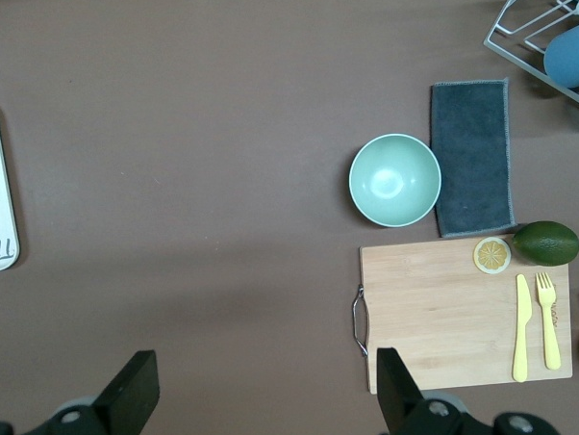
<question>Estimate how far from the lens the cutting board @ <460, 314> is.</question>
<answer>~58.0 centimeters.</answer>
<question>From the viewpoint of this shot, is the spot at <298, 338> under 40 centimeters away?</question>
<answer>No.</answer>
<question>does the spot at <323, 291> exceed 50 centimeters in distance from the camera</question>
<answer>Yes.</answer>
